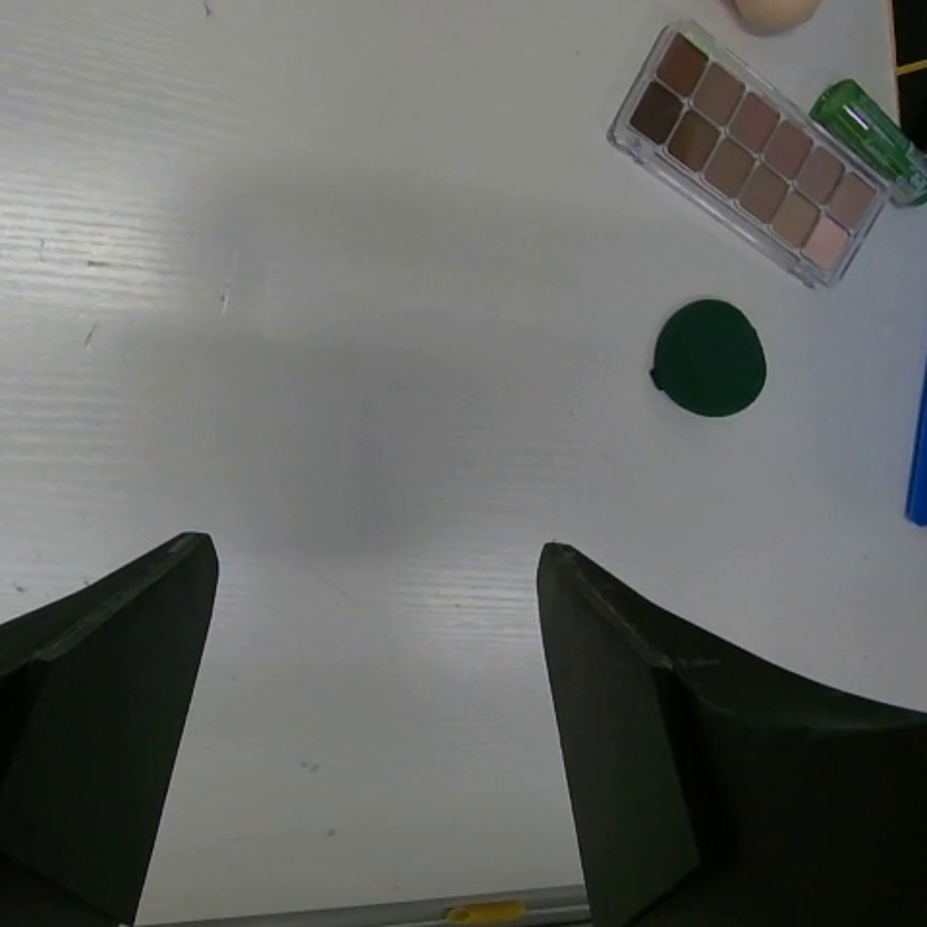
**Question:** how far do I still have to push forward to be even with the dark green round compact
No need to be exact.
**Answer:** 18 cm

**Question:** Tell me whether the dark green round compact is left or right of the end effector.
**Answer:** Right

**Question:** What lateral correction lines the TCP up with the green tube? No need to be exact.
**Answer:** Right: 19 cm

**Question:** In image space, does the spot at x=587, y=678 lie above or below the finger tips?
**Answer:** Below

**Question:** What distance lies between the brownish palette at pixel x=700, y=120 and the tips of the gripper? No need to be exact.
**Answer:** 26 cm

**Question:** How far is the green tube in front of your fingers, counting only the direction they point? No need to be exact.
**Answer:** 24 cm

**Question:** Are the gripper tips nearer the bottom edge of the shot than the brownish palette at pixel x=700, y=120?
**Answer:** Yes

